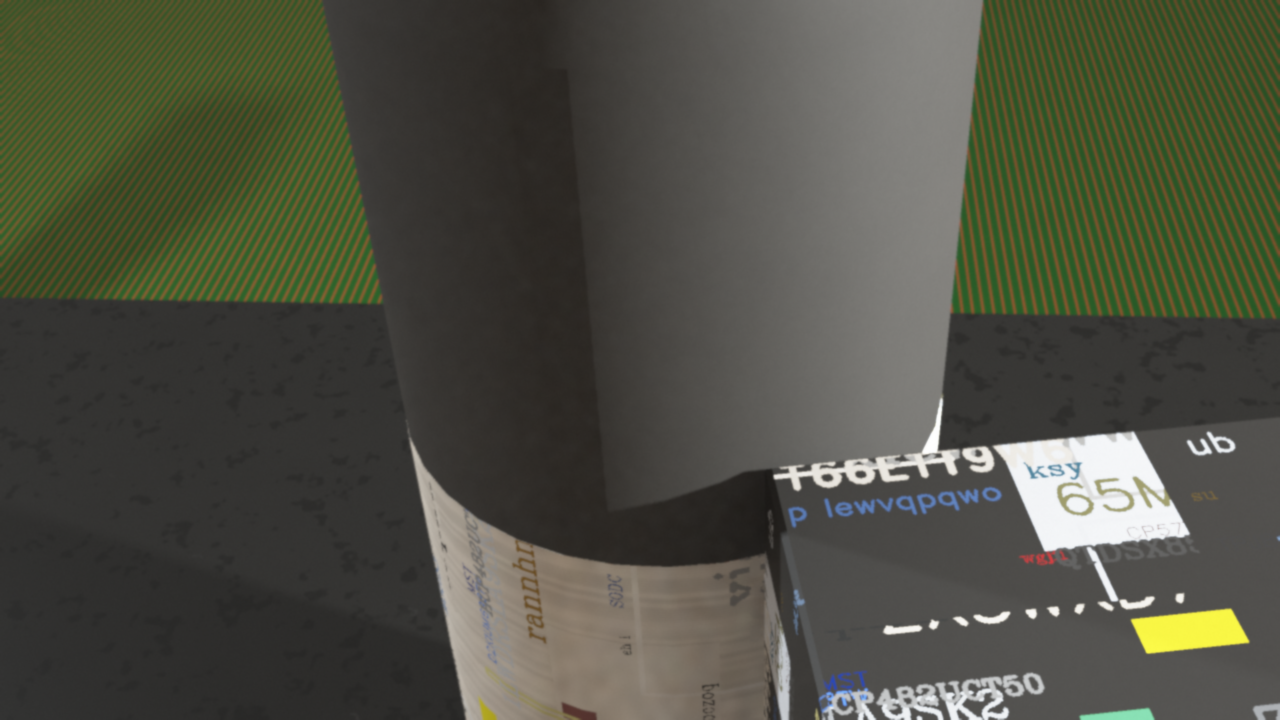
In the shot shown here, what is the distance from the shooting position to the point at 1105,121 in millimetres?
2157

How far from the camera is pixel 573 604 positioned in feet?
0.694

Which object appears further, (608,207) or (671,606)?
(671,606)

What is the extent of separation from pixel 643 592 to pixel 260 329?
34.0 centimetres

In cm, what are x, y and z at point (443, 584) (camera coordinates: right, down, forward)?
(-3.3, 3.8, 24.2)

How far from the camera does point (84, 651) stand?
0.400 metres

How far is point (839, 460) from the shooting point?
0.653 feet

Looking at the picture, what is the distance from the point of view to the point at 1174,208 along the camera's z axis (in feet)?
6.441

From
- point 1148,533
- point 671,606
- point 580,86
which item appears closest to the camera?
point 580,86

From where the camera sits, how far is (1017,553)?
17.7cm

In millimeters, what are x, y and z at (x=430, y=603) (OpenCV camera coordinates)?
(-60, 69, 407)

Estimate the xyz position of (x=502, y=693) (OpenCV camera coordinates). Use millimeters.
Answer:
(-23, 56, 239)

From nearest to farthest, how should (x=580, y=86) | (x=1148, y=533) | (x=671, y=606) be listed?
(x=580, y=86) < (x=1148, y=533) < (x=671, y=606)

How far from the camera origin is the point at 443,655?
39.2cm

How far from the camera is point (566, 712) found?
0.754 ft

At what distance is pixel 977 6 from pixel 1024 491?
0.204 ft

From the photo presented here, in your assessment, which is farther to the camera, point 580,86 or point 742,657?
point 742,657

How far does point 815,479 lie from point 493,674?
7.7 centimetres

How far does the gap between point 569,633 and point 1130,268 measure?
5.817 feet

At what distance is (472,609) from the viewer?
0.231 m

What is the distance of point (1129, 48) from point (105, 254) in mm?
1624

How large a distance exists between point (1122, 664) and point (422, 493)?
115 millimetres

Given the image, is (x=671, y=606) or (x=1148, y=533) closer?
(x=1148, y=533)
